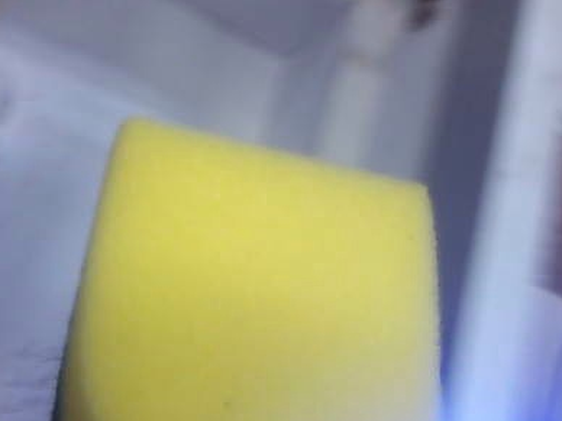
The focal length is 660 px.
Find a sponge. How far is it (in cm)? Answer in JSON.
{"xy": [248, 346], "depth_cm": 11.0}
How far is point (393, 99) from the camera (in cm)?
25.2
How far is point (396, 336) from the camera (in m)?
0.120
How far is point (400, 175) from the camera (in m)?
0.224
